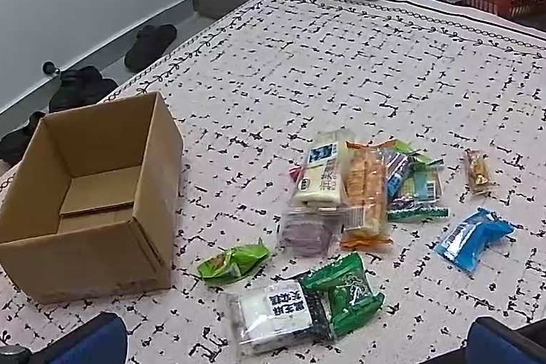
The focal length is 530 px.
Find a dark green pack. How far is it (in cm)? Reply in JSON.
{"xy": [346, 294], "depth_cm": 41.0}
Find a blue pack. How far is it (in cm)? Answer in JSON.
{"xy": [472, 235], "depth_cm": 44.6}
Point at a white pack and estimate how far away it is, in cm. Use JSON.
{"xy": [277, 313], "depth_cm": 41.1}
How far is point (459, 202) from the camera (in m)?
0.499
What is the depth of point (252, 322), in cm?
41.1
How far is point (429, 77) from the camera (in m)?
0.665
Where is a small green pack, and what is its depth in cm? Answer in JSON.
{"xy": [232, 260], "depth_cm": 46.5}
